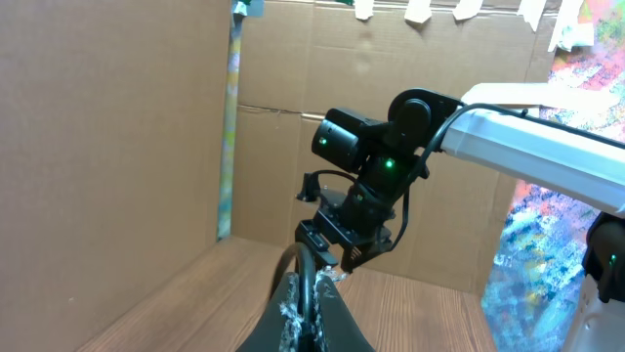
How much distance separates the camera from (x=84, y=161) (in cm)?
54.2

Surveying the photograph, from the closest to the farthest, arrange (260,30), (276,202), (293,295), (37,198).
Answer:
(293,295), (37,198), (260,30), (276,202)

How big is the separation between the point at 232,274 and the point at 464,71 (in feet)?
2.635

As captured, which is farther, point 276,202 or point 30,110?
point 276,202

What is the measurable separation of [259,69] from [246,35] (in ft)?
0.337

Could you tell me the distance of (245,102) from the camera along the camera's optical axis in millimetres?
963

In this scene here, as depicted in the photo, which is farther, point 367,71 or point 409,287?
point 409,287

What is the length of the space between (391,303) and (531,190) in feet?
1.539

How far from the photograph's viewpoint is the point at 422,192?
88.3cm

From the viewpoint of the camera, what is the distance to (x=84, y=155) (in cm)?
54.0

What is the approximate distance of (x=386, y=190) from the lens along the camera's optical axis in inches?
14.62

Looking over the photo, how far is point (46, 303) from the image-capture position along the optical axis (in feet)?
1.717

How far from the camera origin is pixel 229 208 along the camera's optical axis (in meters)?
1.074

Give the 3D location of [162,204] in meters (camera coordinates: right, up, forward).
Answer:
(-0.360, -0.067, 0.754)

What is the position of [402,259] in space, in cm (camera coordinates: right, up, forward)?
(26.7, -24.8, 94.7)

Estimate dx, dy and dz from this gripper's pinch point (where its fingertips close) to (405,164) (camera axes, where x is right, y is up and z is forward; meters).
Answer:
(0.105, 0.047, 0.264)

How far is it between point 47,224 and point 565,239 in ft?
3.721

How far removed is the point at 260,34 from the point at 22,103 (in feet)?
1.993

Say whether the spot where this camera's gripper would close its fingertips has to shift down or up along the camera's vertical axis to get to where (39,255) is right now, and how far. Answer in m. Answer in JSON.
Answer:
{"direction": "down", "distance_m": 0.092}

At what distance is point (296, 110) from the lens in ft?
3.032

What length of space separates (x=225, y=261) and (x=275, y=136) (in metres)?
0.400

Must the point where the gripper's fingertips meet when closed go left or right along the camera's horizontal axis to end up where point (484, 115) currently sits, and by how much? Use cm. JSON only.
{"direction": "right", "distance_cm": 17.2}

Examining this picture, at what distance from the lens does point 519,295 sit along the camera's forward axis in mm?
885

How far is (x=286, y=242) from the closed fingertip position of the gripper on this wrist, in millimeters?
969

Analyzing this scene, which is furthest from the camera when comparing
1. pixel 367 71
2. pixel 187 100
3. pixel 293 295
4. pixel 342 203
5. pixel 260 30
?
pixel 260 30

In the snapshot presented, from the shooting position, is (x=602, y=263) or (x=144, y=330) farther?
(x=144, y=330)

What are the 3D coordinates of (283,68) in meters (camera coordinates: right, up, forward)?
(-0.085, 0.307, 0.906)
